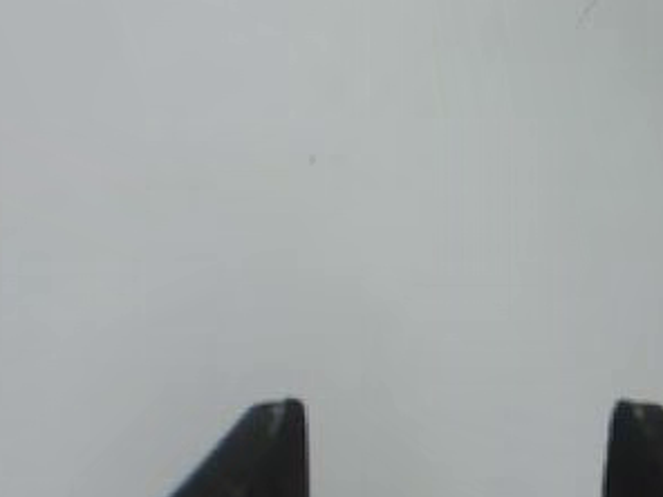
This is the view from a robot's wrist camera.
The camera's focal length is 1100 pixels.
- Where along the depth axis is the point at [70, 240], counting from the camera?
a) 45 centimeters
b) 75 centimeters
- a
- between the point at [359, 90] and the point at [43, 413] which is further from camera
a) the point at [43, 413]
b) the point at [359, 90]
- b
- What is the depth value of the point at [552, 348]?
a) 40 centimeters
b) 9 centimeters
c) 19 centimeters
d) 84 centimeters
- a
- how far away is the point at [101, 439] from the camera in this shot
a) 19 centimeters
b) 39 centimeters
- b
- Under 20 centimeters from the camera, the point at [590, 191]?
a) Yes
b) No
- b
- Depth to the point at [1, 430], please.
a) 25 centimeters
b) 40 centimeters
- b
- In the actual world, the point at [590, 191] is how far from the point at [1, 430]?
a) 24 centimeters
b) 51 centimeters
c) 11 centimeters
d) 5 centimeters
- a
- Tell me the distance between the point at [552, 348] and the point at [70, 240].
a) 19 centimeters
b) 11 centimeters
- a
